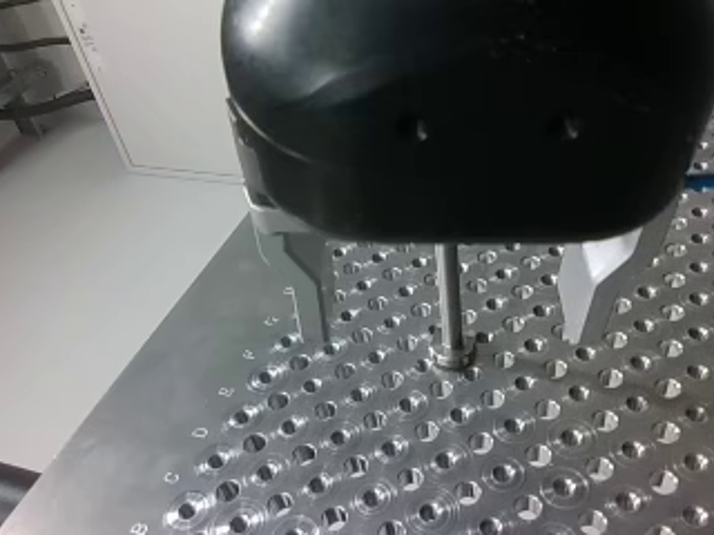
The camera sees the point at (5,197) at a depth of 1.80 metres.
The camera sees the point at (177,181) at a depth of 1.74 metres.
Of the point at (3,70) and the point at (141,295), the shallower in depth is the point at (141,295).
